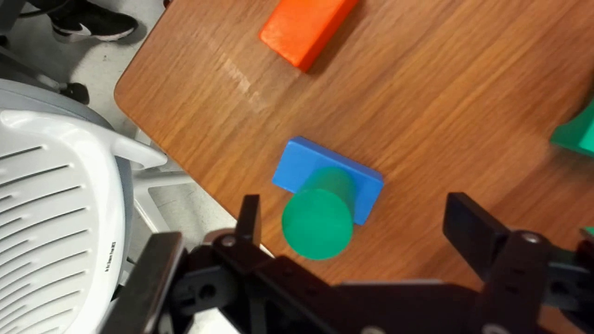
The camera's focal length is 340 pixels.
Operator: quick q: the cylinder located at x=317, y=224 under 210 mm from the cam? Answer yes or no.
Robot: Yes
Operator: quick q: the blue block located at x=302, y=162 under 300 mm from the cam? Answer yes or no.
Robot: Yes
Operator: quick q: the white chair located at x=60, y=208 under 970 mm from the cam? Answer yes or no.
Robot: Yes
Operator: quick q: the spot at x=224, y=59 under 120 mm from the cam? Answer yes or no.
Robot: No
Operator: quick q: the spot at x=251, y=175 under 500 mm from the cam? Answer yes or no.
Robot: Yes
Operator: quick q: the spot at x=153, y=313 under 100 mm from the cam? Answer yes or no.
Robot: Yes
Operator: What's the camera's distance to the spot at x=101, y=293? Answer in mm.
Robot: 600 mm
